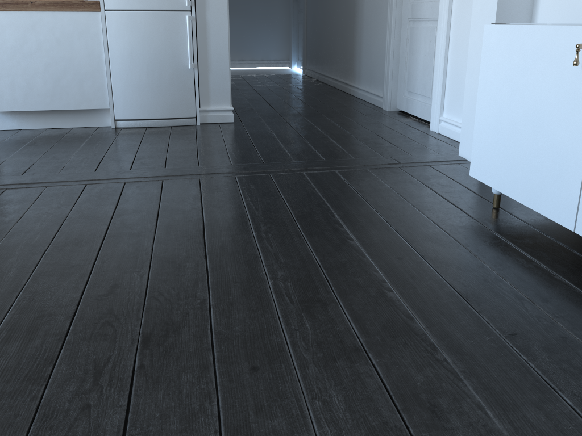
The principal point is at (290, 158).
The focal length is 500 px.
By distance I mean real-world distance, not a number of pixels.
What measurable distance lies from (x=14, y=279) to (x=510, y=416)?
135 centimetres

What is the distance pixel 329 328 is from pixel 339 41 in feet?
15.8

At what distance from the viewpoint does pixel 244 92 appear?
216 inches

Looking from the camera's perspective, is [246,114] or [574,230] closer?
[574,230]

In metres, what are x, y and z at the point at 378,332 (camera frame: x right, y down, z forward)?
(0.22, 0.43, 1.23)

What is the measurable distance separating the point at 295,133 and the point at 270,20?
213 inches

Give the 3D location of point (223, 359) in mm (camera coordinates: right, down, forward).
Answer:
(-152, 454, 1132)

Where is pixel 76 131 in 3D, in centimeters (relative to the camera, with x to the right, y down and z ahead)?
(-150, -19, 349)

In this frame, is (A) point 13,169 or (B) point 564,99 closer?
(B) point 564,99

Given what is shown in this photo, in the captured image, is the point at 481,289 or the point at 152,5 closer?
the point at 481,289

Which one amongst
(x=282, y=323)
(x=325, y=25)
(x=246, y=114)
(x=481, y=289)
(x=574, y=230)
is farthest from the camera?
(x=325, y=25)

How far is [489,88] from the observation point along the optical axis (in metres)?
1.93

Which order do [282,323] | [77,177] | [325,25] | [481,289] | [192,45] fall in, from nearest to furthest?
[282,323]
[481,289]
[77,177]
[192,45]
[325,25]

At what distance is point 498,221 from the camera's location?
1922 mm

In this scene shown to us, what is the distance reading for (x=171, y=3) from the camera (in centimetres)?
345

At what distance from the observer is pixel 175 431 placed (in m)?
0.93

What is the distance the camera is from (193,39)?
3551 millimetres

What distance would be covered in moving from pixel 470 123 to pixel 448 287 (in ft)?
4.90

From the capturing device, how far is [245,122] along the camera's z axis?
380 cm

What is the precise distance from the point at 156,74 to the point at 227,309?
2.55 meters

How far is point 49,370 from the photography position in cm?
109

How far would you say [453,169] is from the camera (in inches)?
103

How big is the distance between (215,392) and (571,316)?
0.93 meters
